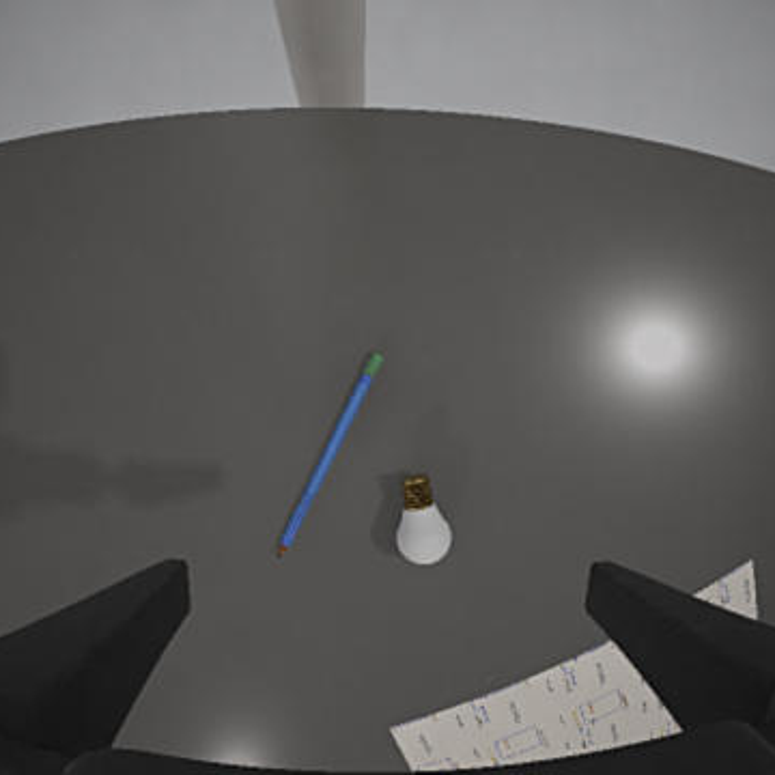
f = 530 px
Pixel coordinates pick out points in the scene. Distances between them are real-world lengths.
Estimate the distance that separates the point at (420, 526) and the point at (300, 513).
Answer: 7.1 cm
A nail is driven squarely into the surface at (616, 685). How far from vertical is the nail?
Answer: 0 deg
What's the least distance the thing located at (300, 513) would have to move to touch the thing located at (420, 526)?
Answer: 4.0 cm
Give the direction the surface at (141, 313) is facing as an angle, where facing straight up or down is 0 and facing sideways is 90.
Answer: 0 deg
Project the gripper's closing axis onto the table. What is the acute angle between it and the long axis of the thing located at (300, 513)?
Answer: 65 deg
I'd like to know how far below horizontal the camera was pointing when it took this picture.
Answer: 86 deg
